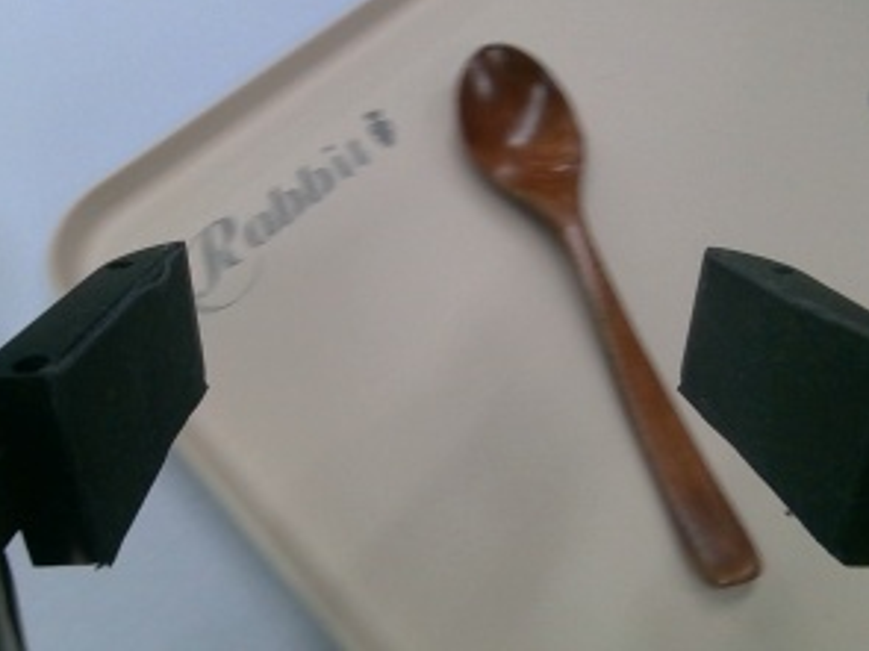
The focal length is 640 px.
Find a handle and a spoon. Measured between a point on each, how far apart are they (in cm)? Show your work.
Handle: pixel (720, 546), depth ≈ 15.6 cm
Spoon: pixel (519, 125), depth ≈ 21.7 cm
Difference in the image plane ≈ 12.5 cm
Depth difference = 21.7 - 15.6 = 6.1 cm
Distance = √(difference in the image plane² + depth difference²) = √(12.5² + 6.1²) = 13.9 cm
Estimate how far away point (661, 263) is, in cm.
20.3
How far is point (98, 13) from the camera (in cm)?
29.5
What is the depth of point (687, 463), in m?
0.17
